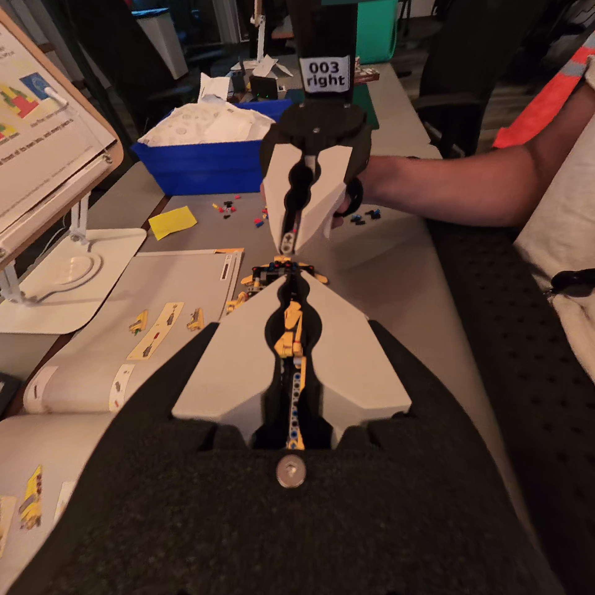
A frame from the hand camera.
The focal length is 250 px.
Looking at the spot at pixel (207, 55) and the spot at pixel (487, 38), the one further back is the spot at pixel (207, 55).
Ranking the spot at pixel (322, 151) and the spot at pixel (21, 33) by depth, the farther comes out as the spot at pixel (21, 33).
The spot at pixel (33, 179) has a depth from the camera of 286 millimeters.
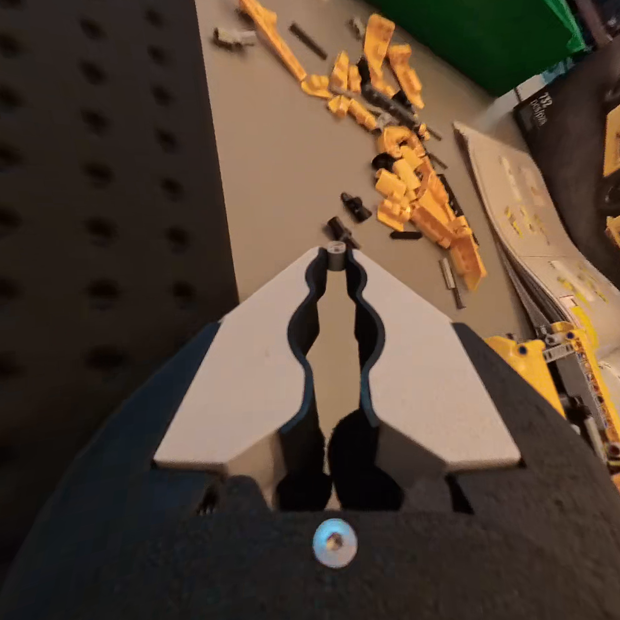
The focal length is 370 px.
Looking at the spot at pixel (324, 539) and the half-built yellow car at pixel (613, 435), the one further back is the half-built yellow car at pixel (613, 435).
Ranking the small grey connector at pixel (335, 255) and the table at pixel (282, 157) by depth, the farther comes out as the table.
The spot at pixel (559, 142) has a depth from the camera of 438 millimeters.
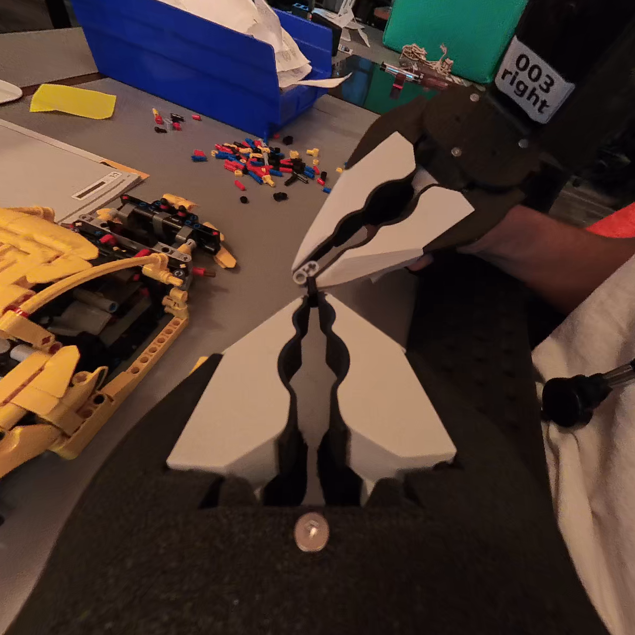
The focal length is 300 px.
Looking at the grey connector at pixel (304, 272) and the spot at pixel (371, 328), the one further back is the grey connector at pixel (304, 272).
Ranking the spot at pixel (33, 383) and the spot at pixel (614, 430) by depth, the farther comes out as the spot at pixel (614, 430).
The spot at pixel (461, 60) has a depth from the camera of 1013 millimeters.
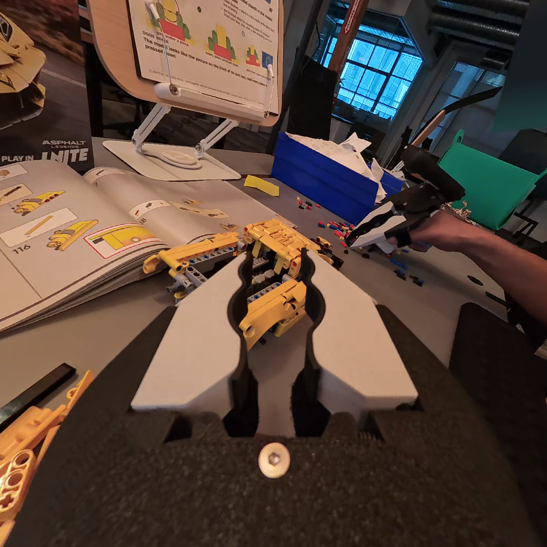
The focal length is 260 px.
Looking at the black strip at pixel (18, 401) and the green bin at pixel (486, 181), the one further back is the green bin.
Ranking the open instruction booklet at pixel (52, 235) and the sheet stand at pixel (189, 95) by depth, the farther comes out as the sheet stand.
The spot at pixel (127, 100) has a depth from the camera of 2149 millimeters.
